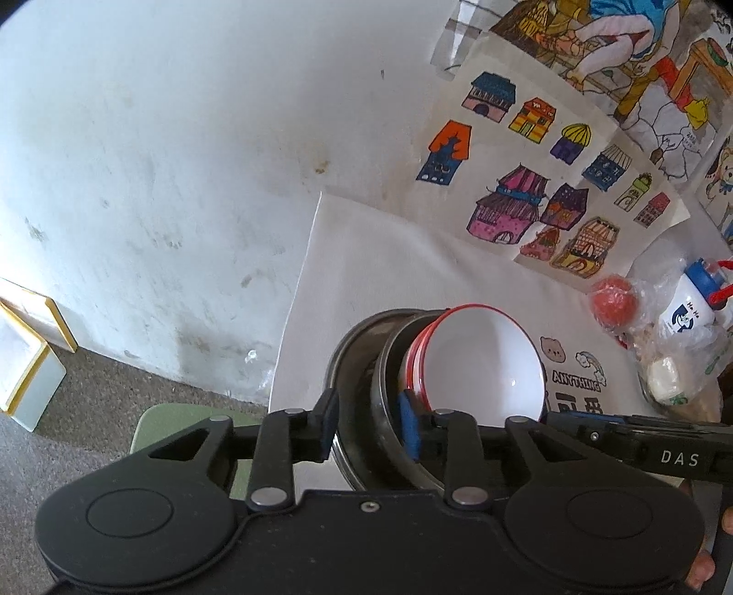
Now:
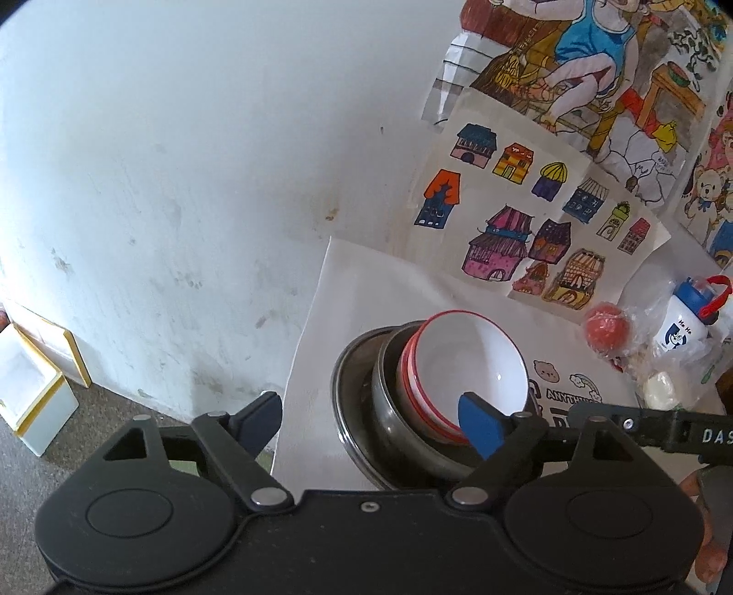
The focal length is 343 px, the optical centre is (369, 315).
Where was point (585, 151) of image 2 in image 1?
[612, 115]
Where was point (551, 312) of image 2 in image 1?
[558, 279]
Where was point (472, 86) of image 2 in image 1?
[492, 30]
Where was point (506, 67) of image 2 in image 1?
[533, 14]
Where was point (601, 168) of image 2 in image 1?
[627, 135]
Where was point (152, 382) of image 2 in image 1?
[137, 343]
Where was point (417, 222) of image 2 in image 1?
[419, 177]
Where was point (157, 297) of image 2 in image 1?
[135, 259]
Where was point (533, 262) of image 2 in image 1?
[544, 227]
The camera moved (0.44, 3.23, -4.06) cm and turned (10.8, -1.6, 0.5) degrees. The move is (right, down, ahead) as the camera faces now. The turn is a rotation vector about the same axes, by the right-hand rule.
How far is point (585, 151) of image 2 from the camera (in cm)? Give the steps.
In image 1: (612, 115)
Lens distortion: too large to triangulate
Depth by eye: about 32.2 cm
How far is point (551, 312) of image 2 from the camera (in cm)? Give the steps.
In image 1: (558, 279)
Lens distortion: too large to triangulate
Depth by eye: about 46.5 cm
